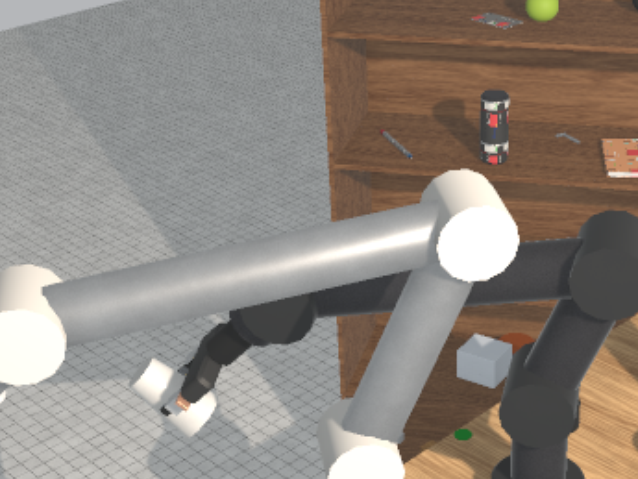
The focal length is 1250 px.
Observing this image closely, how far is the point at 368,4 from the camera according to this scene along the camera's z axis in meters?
2.40

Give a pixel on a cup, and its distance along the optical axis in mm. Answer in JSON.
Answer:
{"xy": [163, 387], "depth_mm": 1592}

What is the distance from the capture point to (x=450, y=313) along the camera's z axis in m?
1.24

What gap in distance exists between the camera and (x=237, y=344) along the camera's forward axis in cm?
153.0

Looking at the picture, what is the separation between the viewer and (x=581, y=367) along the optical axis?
4.638 ft

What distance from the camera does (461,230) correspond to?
1183 mm

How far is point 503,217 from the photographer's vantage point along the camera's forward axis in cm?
118.2

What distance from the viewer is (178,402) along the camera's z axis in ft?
5.04
